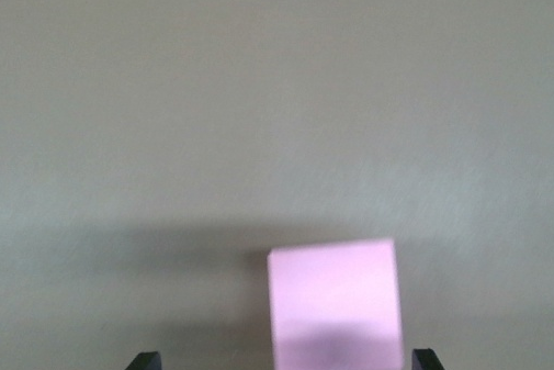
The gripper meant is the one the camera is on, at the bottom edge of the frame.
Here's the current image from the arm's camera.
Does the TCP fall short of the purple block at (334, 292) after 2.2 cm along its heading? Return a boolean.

true

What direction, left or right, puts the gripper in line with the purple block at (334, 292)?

Easy: right.

